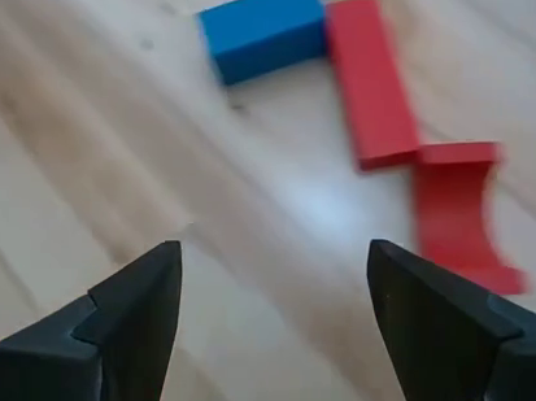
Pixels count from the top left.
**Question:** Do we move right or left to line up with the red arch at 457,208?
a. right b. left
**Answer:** a.

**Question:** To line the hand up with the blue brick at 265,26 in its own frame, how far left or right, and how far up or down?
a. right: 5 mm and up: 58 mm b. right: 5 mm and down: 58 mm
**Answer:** a.

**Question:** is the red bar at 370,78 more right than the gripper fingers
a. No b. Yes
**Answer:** b.

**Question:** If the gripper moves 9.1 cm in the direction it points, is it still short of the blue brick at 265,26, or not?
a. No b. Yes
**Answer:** b.

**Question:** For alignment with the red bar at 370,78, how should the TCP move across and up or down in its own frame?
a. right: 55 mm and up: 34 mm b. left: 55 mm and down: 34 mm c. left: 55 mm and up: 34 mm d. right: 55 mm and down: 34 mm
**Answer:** a.

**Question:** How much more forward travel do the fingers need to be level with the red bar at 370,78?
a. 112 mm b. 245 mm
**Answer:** a.

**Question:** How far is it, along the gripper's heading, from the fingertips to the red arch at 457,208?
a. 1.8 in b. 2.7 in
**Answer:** b.

